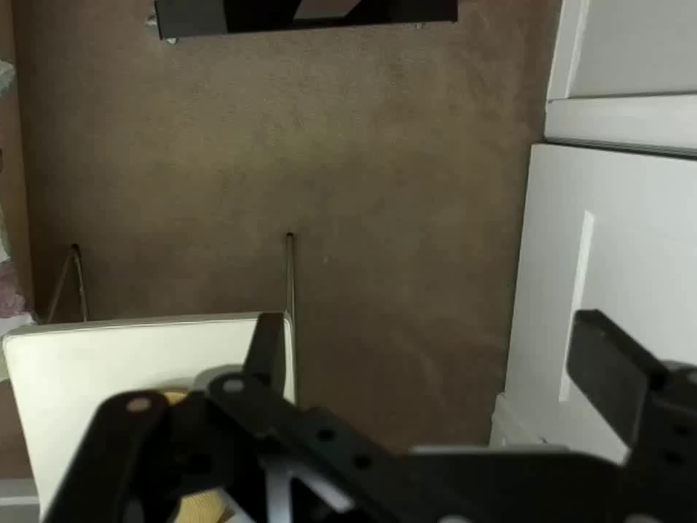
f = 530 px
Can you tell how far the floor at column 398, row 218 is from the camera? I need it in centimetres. 144.2 cm
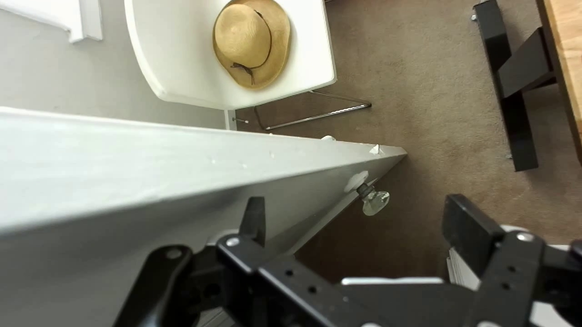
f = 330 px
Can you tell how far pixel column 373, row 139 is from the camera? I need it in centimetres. 155.8 cm
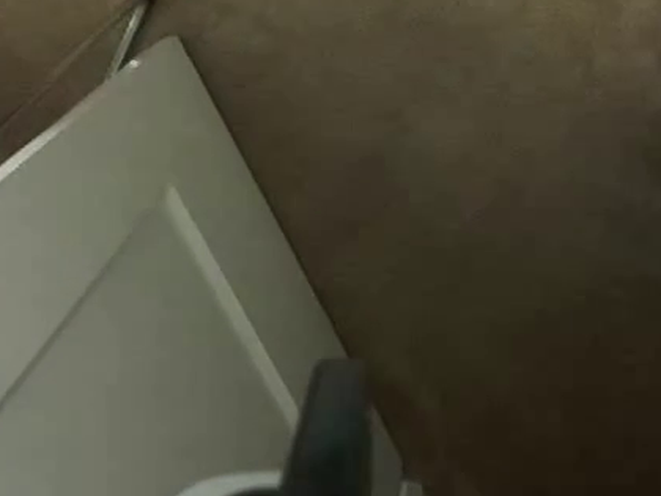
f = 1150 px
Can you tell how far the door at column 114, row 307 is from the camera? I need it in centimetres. 110.9 cm
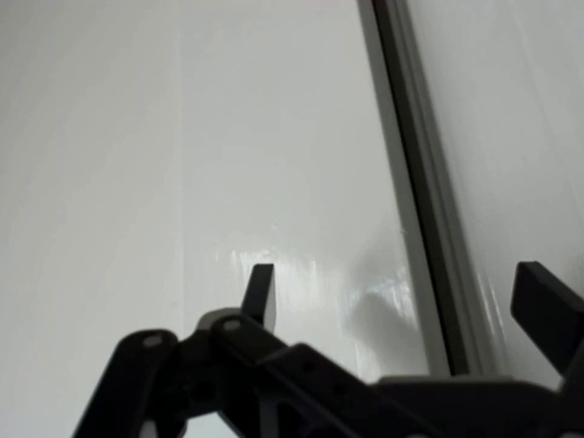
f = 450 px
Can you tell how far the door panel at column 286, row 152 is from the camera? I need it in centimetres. 25.4 cm
